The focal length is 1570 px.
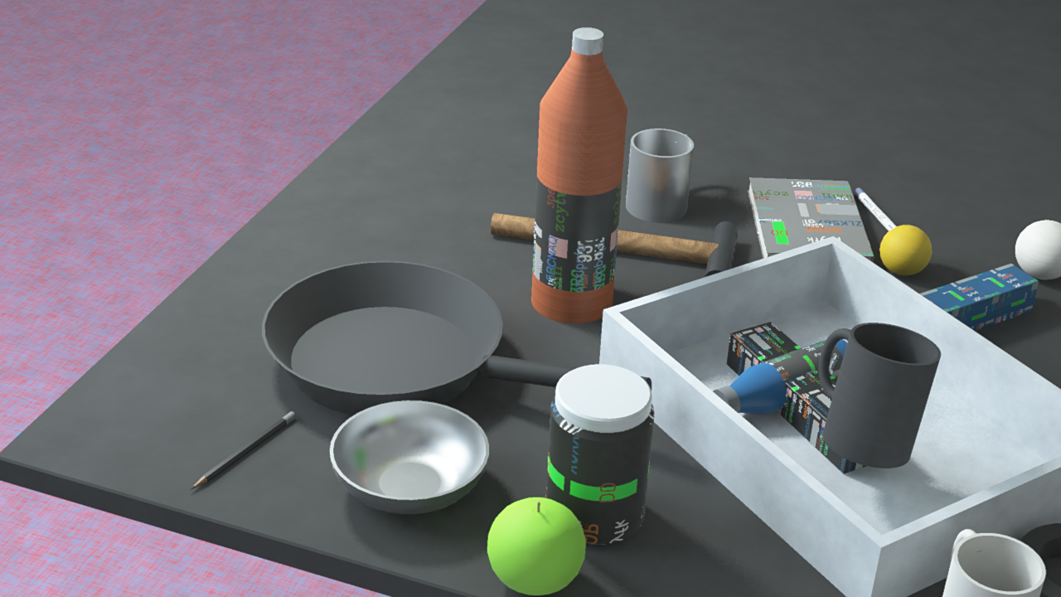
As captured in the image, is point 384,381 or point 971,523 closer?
point 971,523

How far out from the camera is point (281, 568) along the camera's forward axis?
2485 mm

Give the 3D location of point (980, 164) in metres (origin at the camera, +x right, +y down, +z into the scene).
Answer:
(0.575, -0.171, 2.007)

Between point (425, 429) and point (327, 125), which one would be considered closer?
point (425, 429)

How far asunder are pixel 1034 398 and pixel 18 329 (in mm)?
2116

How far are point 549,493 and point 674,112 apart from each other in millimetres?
861

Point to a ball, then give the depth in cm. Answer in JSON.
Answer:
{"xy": [905, 249], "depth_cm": 173.5}

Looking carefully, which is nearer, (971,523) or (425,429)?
(971,523)

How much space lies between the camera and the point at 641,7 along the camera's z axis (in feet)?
7.89

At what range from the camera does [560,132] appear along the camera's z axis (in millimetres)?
1549

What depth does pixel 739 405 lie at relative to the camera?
59.04 inches

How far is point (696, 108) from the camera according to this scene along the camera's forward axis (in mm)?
2115

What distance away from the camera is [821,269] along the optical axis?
1.69 m

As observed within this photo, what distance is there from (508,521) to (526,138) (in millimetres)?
828

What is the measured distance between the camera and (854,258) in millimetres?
1653

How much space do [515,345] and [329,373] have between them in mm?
196

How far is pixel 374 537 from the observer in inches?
53.89

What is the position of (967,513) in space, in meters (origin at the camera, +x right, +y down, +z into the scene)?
(0.368, 0.181, 1.319)
